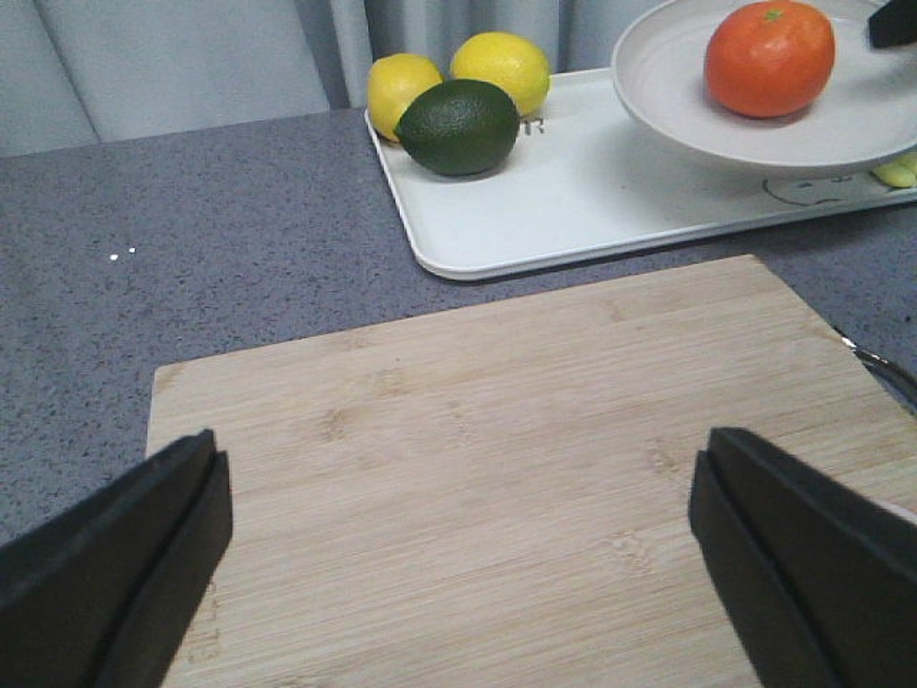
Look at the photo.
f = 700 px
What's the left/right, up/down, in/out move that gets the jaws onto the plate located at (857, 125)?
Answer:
Right 22.6 cm, up 3.2 cm, forward 30.8 cm
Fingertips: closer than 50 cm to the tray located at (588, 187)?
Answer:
Yep
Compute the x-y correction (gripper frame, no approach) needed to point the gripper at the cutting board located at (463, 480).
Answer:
Right 0.4 cm, down 9.0 cm
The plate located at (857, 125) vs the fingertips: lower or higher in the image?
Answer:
Higher
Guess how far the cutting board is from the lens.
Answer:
28.3 cm
